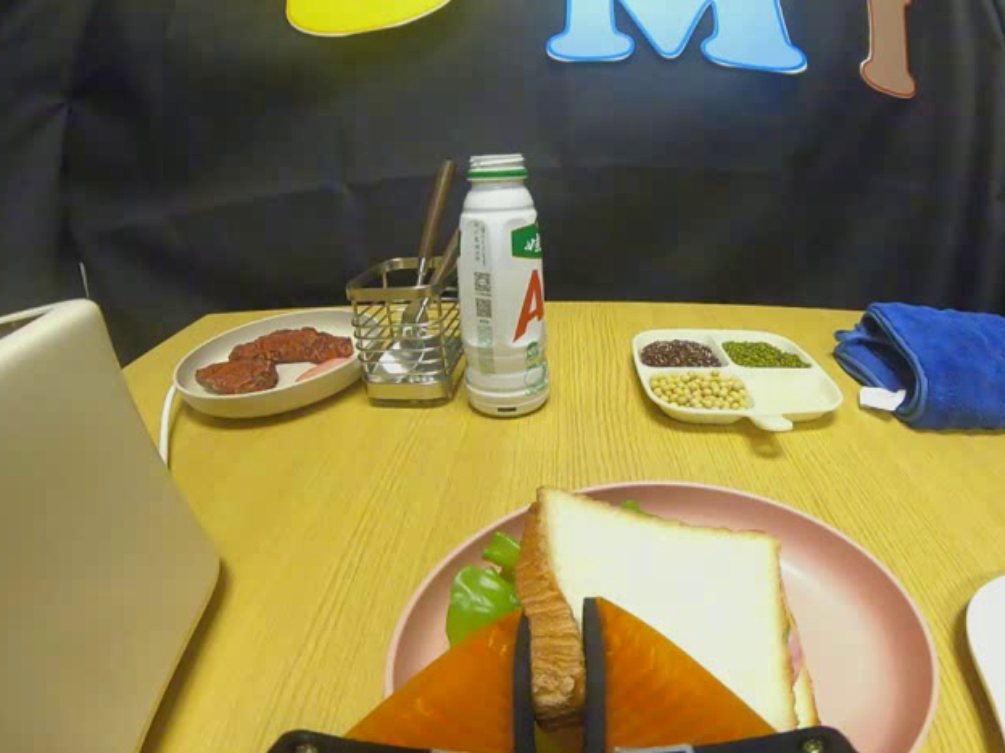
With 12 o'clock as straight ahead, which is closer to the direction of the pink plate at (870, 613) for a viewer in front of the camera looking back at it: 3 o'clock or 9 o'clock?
9 o'clock
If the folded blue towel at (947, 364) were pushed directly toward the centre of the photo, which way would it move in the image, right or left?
left
